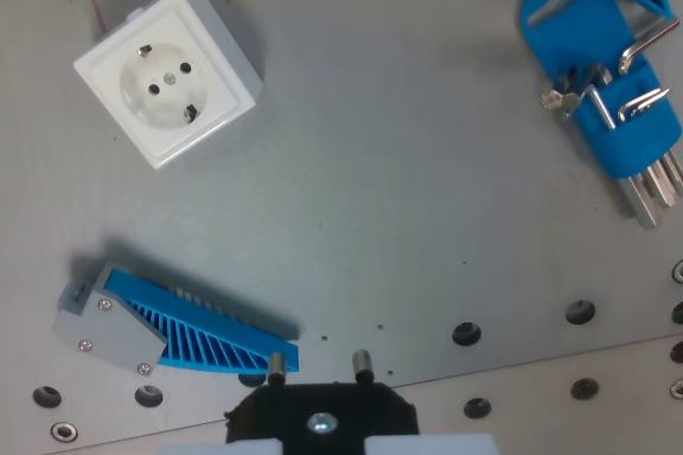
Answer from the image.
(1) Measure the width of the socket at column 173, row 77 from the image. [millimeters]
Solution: 70 mm
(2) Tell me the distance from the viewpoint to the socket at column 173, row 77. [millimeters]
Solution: 345 mm
